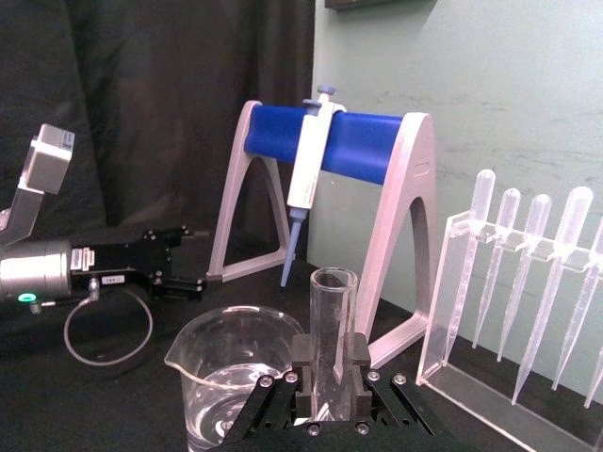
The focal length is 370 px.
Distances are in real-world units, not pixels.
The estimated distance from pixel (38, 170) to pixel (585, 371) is 85.5 centimetres.
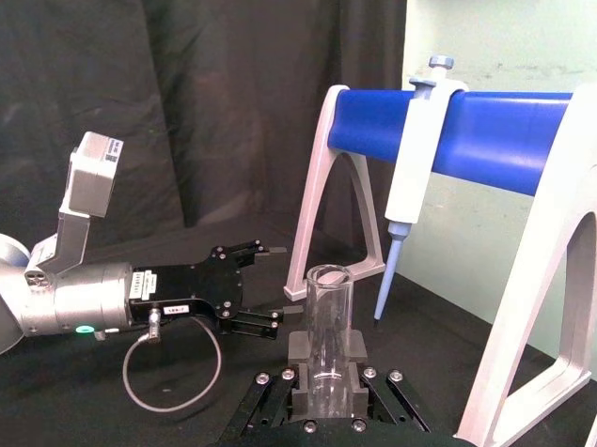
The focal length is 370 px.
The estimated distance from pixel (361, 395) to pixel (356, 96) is 34.5 centimetres.
